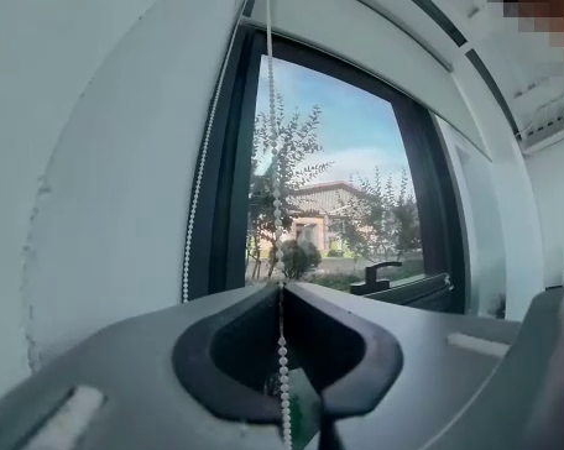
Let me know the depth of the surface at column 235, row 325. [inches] 3 in.
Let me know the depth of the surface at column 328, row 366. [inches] 3 in.
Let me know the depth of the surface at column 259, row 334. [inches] 3 in.
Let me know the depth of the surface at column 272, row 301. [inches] 4 in.
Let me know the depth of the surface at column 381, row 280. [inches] 18 in.
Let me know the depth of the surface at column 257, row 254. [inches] 13 in.
